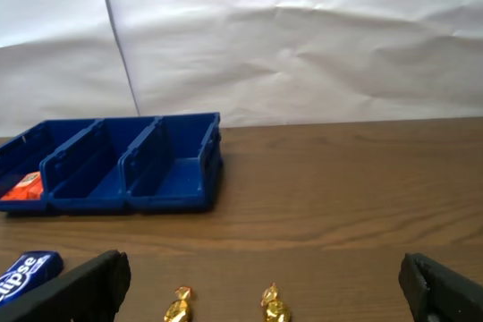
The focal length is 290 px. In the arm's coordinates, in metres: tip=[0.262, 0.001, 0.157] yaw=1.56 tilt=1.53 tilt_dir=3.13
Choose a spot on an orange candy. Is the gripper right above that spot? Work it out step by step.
Orange candy: pixel (23, 186)
Where the gripper would land: below the image
Error right in the image ≈ -0.342 m
Error up in the image ≈ 0.243 m
Image right, in the arm's axes = (cos(yaw), sin(yaw)) = (cos(1.56), sin(1.56)) = (0.011, 1.000)
Image up, in the arm's axes = (-sin(yaw), cos(yaw)) = (-1.000, 0.011)
Move = error right × image right + error up × image up = -0.342 × (0.011, 1.000) + 0.243 × (-1.000, 0.011) = (-0.247, -0.339) m
New position = tip + move = (0.262, 0.001) + (-0.247, -0.339) = (0.015, -0.338) m
Length of the move = √((-0.247)² + (-0.339)²) = 0.419 m
Lined up (within 0.02 m)? 0.419 ≥ 0.02, so no
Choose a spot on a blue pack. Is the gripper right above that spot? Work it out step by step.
Blue pack: pixel (20, 275)
Where the gripper would land: below the image
Error right in the image ≈ -0.242 m
Error up in the image ≈ 0.105 m
Image right, in the arm's axes = (cos(yaw), sin(yaw)) = (cos(1.56), sin(1.56)) = (0.011, 1.000)
Image up, in the arm's axes = (-sin(yaw), cos(yaw)) = (-1.000, 0.011)
Move = error right × image right + error up × image up = -0.242 × (0.011, 1.000) + 0.105 × (-1.000, 0.011) = (-0.108, -0.241) m
New position = tip + move = (0.262, 0.001) + (-0.108, -0.241) = (0.154, -0.240) m
Length of the move = √((-0.108)² + (-0.241)²) = 0.264 m
Lined up (within 0.02 m)? 0.264 ≥ 0.02, so no
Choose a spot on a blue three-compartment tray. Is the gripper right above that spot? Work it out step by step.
Blue three-compartment tray: pixel (166, 142)
Where the gripper would land: below the image
Error right in the image ≈ -0.172 m
Error up in the image ≈ 0.336 m
Image right, in the arm's axes = (cos(yaw), sin(yaw)) = (cos(1.56), sin(1.56)) = (0.011, 1.000)
Image up, in the arm's axes = (-sin(yaw), cos(yaw)) = (-1.000, 0.011)
Move = error right × image right + error up × image up = -0.172 × (0.011, 1.000) + 0.336 × (-1.000, 0.011) = (-0.338, -0.168) m
New position = tip + move = (0.262, 0.001) + (-0.338, -0.168) = (-0.076, -0.167) m
Length of the move = √((-0.338)² + (-0.168)²) = 0.377 m
Lined up (within 0.02 m)? 0.377 ≥ 0.02, so no
